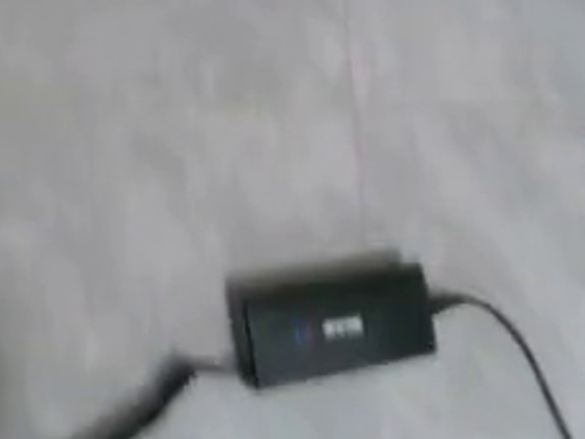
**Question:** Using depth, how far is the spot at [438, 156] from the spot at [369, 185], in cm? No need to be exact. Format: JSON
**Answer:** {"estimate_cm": 9}

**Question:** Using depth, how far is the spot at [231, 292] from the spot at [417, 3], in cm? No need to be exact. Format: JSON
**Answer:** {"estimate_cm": 41}

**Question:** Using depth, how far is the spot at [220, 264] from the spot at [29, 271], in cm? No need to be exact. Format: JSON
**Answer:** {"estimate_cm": 19}

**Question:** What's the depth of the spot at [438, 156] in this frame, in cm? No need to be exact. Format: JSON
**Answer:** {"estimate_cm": 96}

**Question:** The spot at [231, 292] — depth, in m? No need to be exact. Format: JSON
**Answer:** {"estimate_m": 0.86}

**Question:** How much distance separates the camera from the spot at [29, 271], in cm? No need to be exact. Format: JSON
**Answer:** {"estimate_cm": 79}

